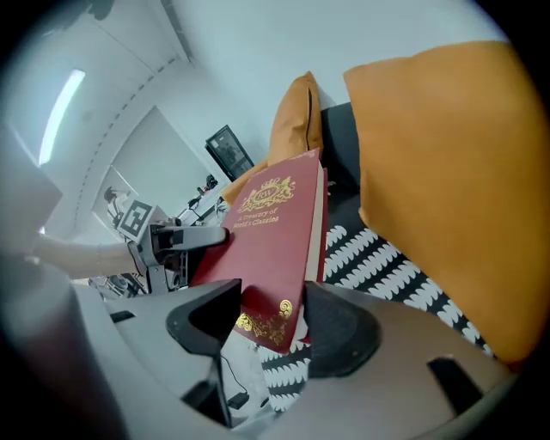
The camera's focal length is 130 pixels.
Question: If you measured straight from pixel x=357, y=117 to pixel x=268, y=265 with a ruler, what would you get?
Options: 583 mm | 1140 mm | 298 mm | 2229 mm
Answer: 298 mm

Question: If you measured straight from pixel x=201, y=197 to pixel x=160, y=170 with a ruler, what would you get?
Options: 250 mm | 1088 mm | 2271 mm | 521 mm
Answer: 1088 mm

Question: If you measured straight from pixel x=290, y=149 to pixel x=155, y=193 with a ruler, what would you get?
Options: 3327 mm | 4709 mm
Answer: 3327 mm

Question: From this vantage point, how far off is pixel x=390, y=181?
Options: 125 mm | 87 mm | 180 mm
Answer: 180 mm

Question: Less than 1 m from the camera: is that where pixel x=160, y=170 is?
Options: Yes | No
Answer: No

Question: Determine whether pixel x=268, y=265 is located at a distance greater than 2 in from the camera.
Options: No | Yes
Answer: Yes

